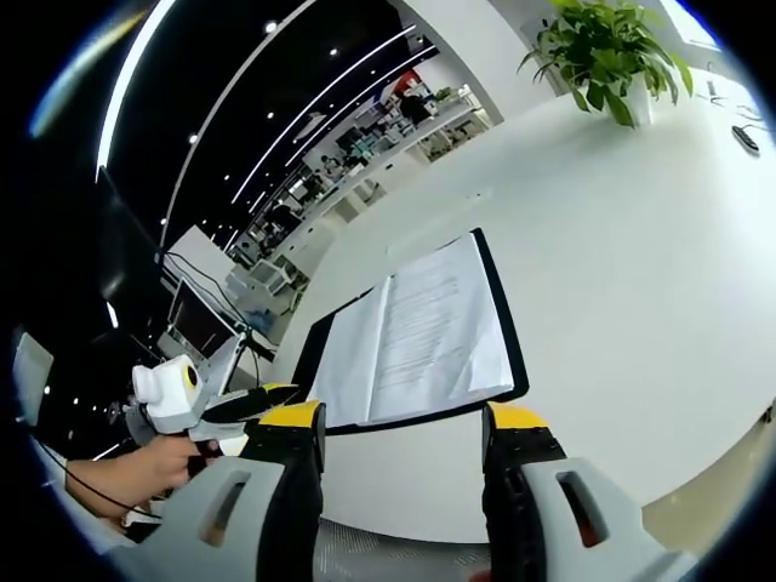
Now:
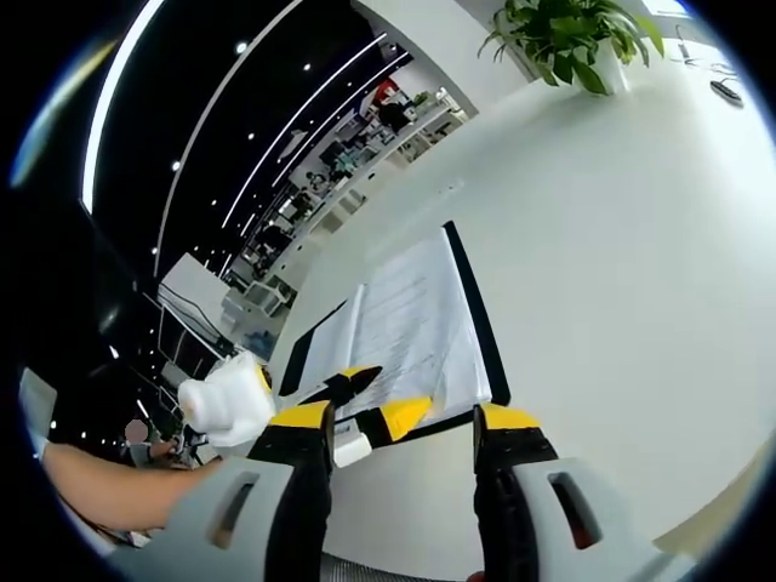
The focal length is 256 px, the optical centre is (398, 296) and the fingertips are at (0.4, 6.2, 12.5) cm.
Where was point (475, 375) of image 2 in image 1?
[500, 366]
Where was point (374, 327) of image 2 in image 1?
[403, 318]
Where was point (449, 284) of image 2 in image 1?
[478, 286]
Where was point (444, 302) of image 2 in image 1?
[474, 302]
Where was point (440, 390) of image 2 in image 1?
[465, 376]
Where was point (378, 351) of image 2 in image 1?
[408, 338]
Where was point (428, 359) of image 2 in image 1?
[457, 350]
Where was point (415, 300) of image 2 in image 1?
[445, 297]
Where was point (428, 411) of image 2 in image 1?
[453, 394]
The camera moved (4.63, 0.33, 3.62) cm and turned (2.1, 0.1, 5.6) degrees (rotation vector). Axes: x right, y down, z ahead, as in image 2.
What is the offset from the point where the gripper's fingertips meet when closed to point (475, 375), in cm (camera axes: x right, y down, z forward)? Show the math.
Same point in image 1: (500, 366)
Lens distortion: too large to triangulate
Depth by eye ≈ 19.8 cm
Right of the camera ≈ 6.4 cm
Down from the camera ≈ 6.5 cm
Offset = (right, down, depth) − fingertips = (6.4, 6.5, 19.8) − (0.4, 6.2, 12.5) = (6.0, 0.3, 7.3) cm
Between the fingers? no
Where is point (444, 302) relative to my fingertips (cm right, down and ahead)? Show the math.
Same point in image 1: (474, 302)
Lens distortion: too large to triangulate
Depth by eye ≈ 28.5 cm
Right of the camera = (x − centre x) × depth / focal length = (444 − 398) × 28.5 / 256 = 5.1 cm
Down from the camera = (y − centre y) × depth / focal length = (302 − 296) × 28.5 / 256 = 0.7 cm
Offset = (right, down, depth) − fingertips = (5.1, 0.7, 28.5) − (0.4, 6.2, 12.5) = (4.7, -5.5, 16.0) cm
Between the fingers? no
